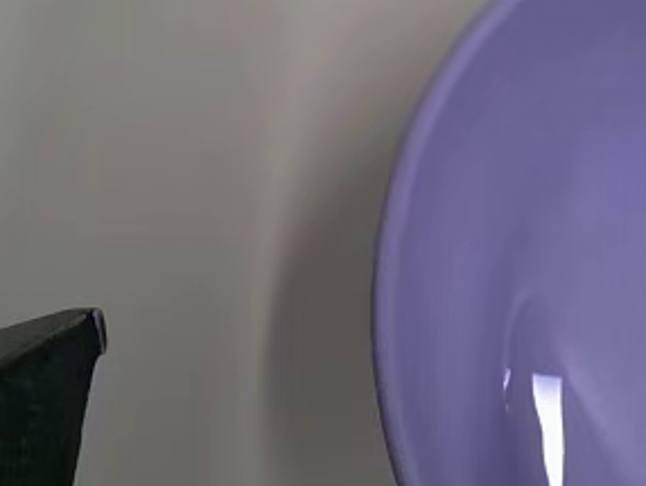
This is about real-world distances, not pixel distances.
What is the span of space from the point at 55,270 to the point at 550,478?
0.305ft

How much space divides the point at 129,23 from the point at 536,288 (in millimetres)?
95

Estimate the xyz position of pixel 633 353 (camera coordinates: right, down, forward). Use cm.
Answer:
(5.3, 1.9, 15.0)

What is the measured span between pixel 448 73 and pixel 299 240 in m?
0.06

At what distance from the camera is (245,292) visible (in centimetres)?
16.1

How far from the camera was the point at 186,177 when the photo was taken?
169 millimetres

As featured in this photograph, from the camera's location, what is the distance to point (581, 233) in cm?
15.4

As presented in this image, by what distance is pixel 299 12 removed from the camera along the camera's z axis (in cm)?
18.1

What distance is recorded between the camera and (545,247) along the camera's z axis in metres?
0.15

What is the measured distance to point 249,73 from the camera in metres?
0.18

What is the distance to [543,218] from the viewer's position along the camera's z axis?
5.87 inches

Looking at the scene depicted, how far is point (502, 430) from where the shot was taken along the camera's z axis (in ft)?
0.46

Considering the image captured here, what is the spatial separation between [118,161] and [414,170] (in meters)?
0.08

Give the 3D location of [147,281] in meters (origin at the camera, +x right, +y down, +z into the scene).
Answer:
(-0.031, 0.007, 0.162)

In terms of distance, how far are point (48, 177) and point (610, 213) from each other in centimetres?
10.3

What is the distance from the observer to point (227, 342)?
158 mm

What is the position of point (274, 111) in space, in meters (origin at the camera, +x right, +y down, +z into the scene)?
(-0.009, -0.025, 0.174)
